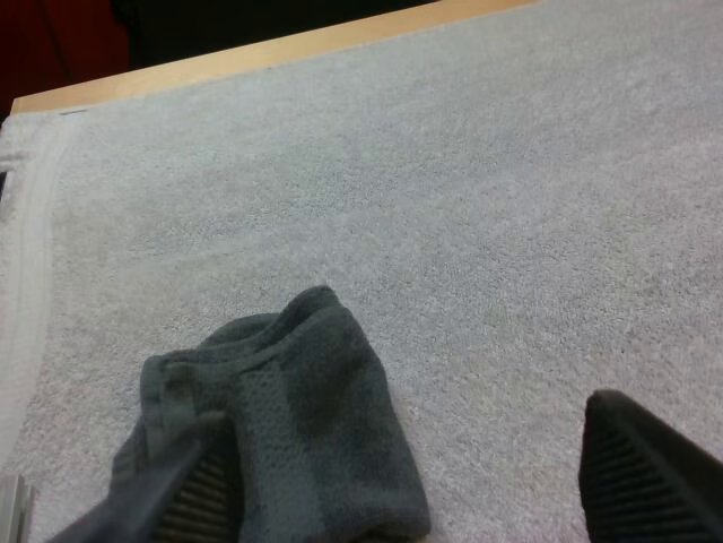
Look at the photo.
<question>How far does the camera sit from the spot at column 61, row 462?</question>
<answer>Around 30.6 cm.</answer>
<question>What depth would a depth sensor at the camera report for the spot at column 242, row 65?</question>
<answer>Around 53.5 cm.</answer>
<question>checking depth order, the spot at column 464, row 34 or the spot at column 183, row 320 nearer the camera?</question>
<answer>The spot at column 183, row 320.</answer>
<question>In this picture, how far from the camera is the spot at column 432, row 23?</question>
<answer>Around 54.6 cm.</answer>
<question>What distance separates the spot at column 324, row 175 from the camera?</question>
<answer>Around 42.9 cm.</answer>
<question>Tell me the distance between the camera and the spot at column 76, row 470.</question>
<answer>Around 30.3 cm.</answer>
